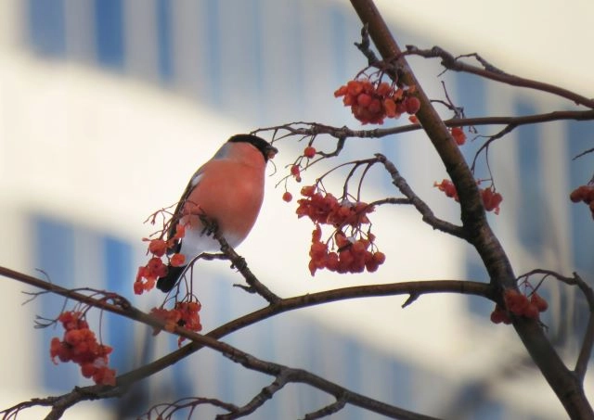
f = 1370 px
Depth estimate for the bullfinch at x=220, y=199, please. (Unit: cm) Depth: 132.9 cm.
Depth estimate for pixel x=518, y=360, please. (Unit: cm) Depth: 62.7 cm.
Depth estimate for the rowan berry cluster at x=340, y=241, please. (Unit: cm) Depth: 98.5 cm.
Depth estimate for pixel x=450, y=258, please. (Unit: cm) Depth: 163.5 cm.
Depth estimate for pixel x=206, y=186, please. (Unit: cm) Depth: 134.7 cm.
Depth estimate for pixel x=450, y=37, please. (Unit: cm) Depth: 163.1 cm.
